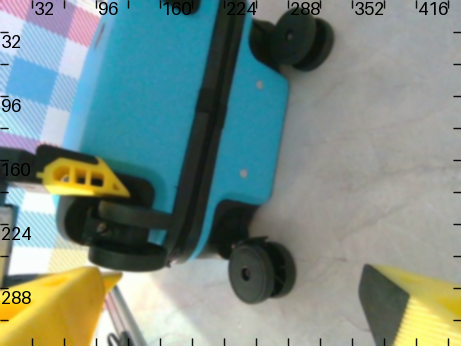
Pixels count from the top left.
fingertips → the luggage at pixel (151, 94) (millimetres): 200
